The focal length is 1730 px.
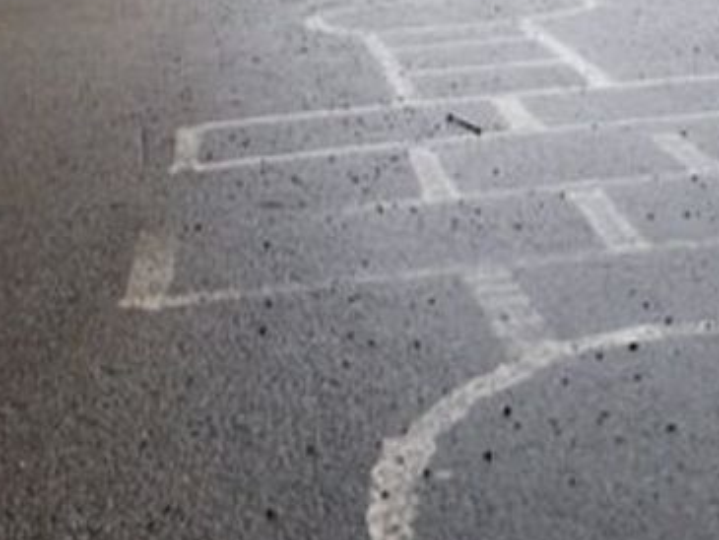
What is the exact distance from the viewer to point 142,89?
8261 millimetres

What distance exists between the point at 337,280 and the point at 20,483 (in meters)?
1.46

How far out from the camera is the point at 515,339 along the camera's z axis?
4080mm

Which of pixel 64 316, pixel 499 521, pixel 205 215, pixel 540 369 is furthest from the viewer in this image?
pixel 205 215

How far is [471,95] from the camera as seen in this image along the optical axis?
7.48 metres

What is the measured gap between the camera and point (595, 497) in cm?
313

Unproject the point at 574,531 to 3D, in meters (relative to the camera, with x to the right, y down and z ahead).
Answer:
(0.37, 0.45, 3.00)

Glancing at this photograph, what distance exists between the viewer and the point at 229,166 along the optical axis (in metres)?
6.37

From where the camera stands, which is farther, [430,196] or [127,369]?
[430,196]

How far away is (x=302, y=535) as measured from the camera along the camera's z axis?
10.2 feet

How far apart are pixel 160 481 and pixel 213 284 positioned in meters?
1.43

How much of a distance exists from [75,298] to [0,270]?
45 cm

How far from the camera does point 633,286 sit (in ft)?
14.6

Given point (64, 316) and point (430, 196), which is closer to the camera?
point (64, 316)

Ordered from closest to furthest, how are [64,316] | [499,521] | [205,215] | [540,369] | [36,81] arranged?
[499,521]
[540,369]
[64,316]
[205,215]
[36,81]

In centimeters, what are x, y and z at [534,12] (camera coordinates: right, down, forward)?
(104, -152, 1011)

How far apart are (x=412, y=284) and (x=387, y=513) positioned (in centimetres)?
153

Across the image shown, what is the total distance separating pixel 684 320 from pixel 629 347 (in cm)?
24

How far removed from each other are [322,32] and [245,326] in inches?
226

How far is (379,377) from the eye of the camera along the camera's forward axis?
3896mm

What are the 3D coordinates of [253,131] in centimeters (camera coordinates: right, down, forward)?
(-43, -56, 702)

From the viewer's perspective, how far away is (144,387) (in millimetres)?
3959
